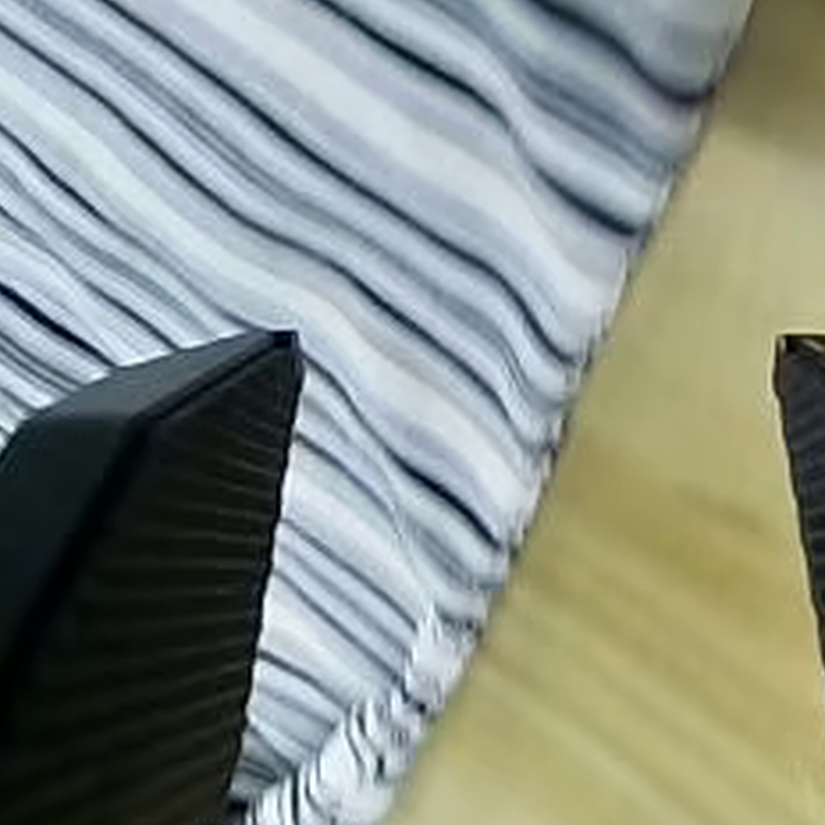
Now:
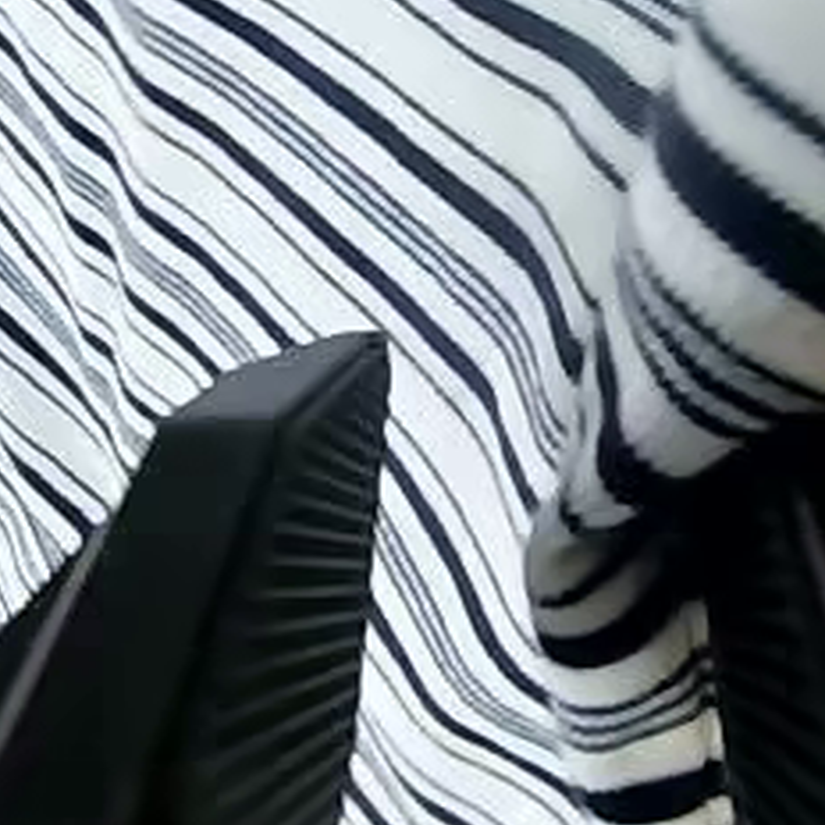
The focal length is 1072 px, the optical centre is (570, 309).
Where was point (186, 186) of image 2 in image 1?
out of view
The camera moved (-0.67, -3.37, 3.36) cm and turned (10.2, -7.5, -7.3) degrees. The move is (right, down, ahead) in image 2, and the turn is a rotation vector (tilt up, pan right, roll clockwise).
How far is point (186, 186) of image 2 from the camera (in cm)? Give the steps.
In image 1: out of view, so can't triangulate
Depth by eye ≈ 15.3 cm
